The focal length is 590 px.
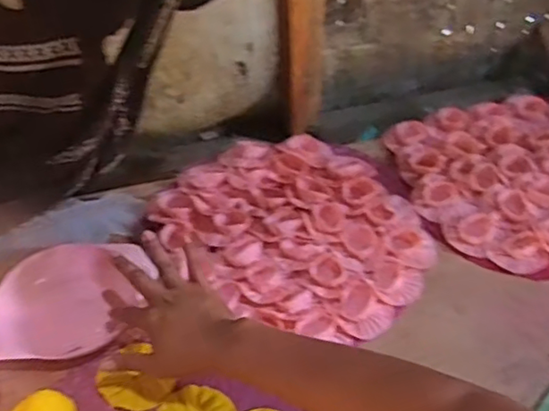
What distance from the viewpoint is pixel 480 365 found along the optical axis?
619mm

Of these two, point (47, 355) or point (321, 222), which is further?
point (321, 222)

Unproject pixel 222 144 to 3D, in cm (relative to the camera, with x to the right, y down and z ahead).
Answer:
(-8.2, -9.1, 97.7)

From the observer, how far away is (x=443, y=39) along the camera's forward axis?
99.1 cm

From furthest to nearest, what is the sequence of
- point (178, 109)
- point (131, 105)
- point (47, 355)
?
1. point (178, 109)
2. point (131, 105)
3. point (47, 355)

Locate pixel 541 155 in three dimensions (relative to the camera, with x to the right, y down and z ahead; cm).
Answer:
(36.3, -6.5, 80.7)

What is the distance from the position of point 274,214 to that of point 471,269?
9.81 inches

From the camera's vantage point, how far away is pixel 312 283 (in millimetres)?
680

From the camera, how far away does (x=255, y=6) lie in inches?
32.52

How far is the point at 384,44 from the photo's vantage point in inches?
38.48

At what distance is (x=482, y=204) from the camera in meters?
0.76

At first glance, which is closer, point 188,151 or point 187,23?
point 187,23

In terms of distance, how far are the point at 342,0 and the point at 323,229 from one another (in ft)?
1.18

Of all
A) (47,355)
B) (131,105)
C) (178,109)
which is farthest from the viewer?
(178,109)

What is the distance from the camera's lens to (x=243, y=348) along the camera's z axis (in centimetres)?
49.1

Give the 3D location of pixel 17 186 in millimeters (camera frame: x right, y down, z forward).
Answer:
(-310, -18, 747)

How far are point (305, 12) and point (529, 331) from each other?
474mm

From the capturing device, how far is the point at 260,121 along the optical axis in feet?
3.14

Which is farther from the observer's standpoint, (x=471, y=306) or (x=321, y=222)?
(x=321, y=222)

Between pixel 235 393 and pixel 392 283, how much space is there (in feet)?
0.72

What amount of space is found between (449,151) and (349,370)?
0.46 metres

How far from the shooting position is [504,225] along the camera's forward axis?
2.421ft

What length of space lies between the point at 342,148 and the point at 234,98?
0.19 meters
